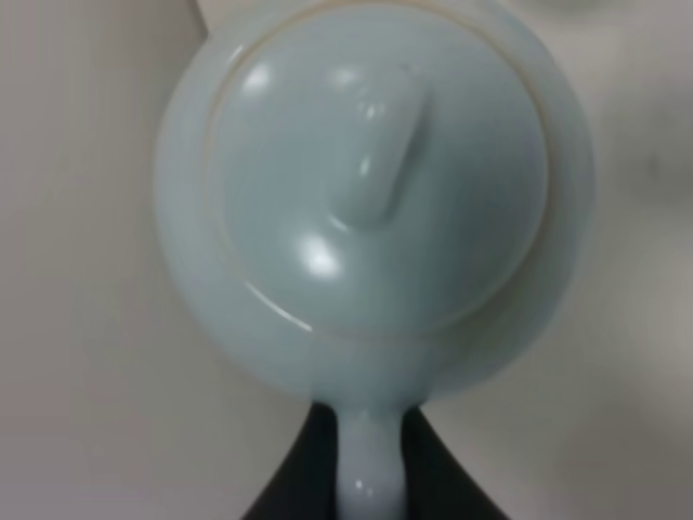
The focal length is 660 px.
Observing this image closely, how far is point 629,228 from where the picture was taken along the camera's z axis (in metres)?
0.20

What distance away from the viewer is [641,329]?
0.20 metres

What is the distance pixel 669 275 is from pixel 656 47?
6.4cm

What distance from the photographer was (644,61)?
0.596 feet

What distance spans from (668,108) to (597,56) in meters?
0.03

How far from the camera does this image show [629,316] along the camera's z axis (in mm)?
202

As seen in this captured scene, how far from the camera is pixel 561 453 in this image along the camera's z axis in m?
0.23

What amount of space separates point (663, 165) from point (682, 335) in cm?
5.0

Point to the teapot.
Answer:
[378, 194]

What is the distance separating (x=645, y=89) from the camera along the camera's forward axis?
0.18 metres

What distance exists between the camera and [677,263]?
0.19m

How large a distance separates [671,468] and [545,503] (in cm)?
5.1

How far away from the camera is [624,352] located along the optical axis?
20.6 centimetres

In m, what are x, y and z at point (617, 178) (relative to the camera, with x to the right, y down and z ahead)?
(0.080, -0.023, 0.194)

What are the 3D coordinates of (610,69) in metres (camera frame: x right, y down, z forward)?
(0.075, -0.053, 0.189)
